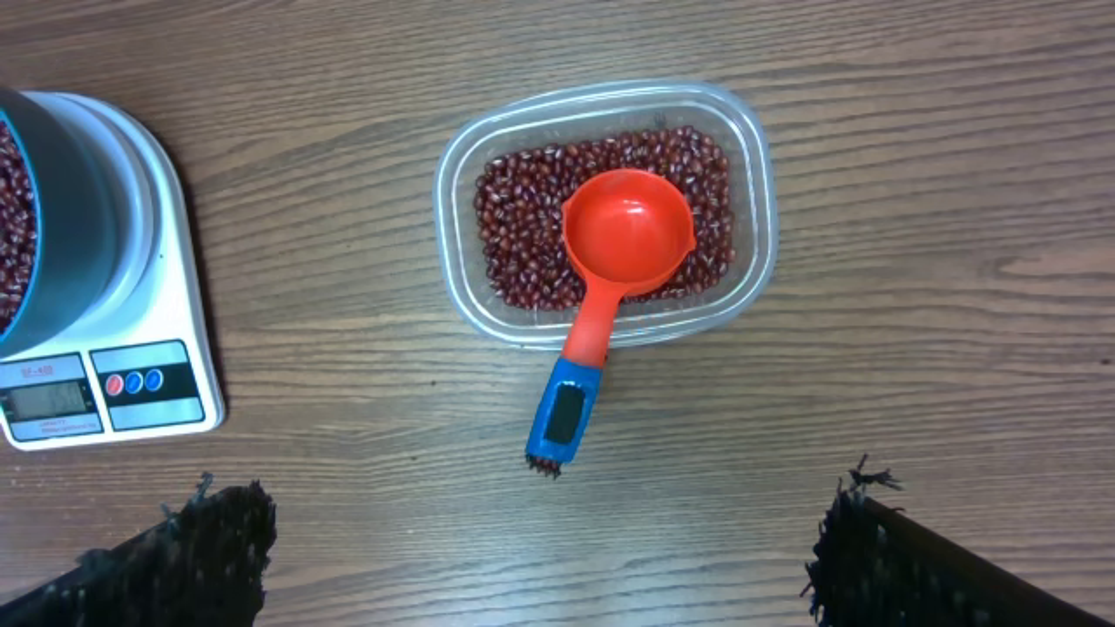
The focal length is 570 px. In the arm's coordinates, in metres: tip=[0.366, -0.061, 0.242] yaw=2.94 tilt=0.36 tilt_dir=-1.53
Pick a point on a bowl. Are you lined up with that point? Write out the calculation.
Bowl: at (589, 112)
Where the gripper would land: (587, 358)
Error right in the picture ≈ -0.001 m
Error up in the picture ≈ 0.116 m
Picture right, in the arm's axes = (cos(yaw), sin(yaw)) = (cos(2.94), sin(2.94)) = (-0.980, 0.200)
Picture up, in the arm's axes = (-sin(yaw), cos(yaw)) = (-0.200, -0.980)
Move = error right · picture right + error up · picture up = -0.001 · (-0.980, 0.200) + 0.116 · (-0.200, -0.980) = (-0.022, -0.114) m
New position = tip + move = (0.366, -0.061) + (-0.022, -0.114) = (0.344, -0.175) m
Length of the move = √((-0.022)² + (-0.114)²) = 0.116 m
Lined up (within 0.02 m)? 0.116 ≥ 0.02, so no
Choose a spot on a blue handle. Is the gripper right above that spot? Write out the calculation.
Blue handle: at (563, 415)
Where the gripper would land: (587, 358)
Error right in the picture ≈ -0.010 m
Error up in the picture ≈ -0.025 m
Picture right, in the arm's axes = (cos(yaw), sin(yaw)) = (cos(2.94), sin(2.94)) = (-0.980, 0.200)
Picture up, in the arm's axes = (-sin(yaw), cos(yaw)) = (-0.200, -0.980)
Move = error right · picture right + error up · picture up = -0.010 · (-0.980, 0.200) + (-0.025) · (-0.200, -0.980) = (0.015, 0.022) m
New position = tip + move = (0.366, -0.061) + (0.015, 0.022) = (0.381, -0.039) m
Length of the move = √(0.015² + 0.022²) = 0.027 m
Lined up (within 0.02 m)? 0.027 ≥ 0.02, so no
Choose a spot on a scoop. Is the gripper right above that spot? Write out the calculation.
Scoop: at (629, 218)
Where the gripper would land: (587, 358)
Error right in the picture ≈ 0.019 m
Error up in the picture ≈ 0.066 m
Picture right, in the arm's axes = (cos(yaw), sin(yaw)) = (cos(2.94), sin(2.94)) = (-0.980, 0.200)
Picture up, in the arm's axes = (-sin(yaw), cos(yaw)) = (-0.200, -0.980)
Move = error right · picture right + error up · picture up = 0.019 · (-0.980, 0.200) + 0.066 · (-0.200, -0.980) = (-0.032, -0.061) m
New position = tip + move = (0.366, -0.061) + (-0.032, -0.061) = (0.334, -0.122) m
Length of the move = √((-0.032)² + (-0.061)²) = 0.069 m
Lined up (within 0.02 m)? 0.069 ≥ 0.02, so no
